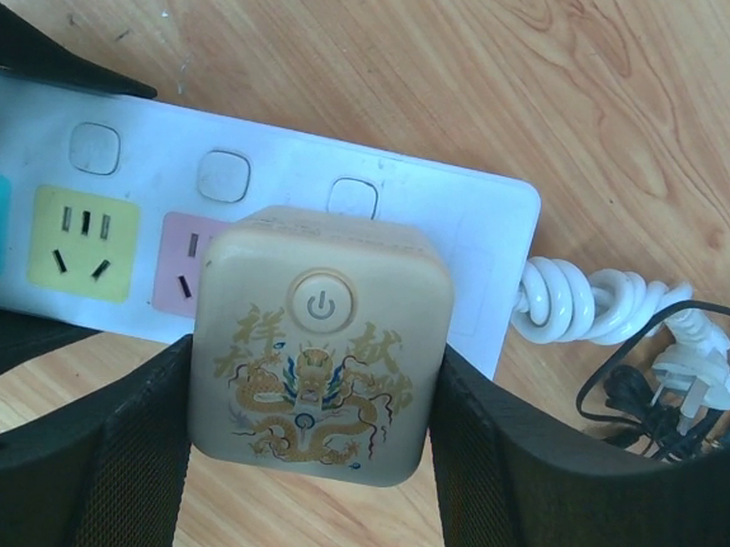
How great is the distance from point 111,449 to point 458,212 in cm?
11.9

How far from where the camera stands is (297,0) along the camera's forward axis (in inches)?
7.77

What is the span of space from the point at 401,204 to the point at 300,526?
16.8cm

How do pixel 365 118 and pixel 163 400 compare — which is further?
pixel 365 118

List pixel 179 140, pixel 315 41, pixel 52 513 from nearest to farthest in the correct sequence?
pixel 52 513
pixel 179 140
pixel 315 41

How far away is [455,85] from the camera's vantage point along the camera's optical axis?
0.694 feet

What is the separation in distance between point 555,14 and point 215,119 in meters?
0.135

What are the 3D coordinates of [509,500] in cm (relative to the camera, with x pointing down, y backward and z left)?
(3.1, -7.6, -2.0)

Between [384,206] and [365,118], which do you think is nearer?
[384,206]

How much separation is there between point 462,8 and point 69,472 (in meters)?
0.199

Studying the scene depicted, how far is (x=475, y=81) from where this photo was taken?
21.2 cm

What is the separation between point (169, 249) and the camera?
0.173m

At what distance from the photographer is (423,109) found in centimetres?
21.2

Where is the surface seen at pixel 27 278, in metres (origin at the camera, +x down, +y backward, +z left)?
(0.002, -0.171, 0.110)

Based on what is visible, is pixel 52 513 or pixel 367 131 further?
pixel 367 131

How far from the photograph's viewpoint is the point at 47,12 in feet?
0.618

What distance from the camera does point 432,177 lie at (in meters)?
0.169

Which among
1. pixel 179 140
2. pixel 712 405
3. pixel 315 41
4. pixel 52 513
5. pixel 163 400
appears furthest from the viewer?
pixel 712 405

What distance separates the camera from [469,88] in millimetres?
212

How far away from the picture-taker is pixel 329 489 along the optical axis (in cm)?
25.0

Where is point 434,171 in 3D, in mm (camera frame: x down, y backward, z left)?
(-31, -169, -21)

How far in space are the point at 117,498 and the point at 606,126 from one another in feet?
0.703

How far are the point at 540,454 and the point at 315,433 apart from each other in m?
0.059
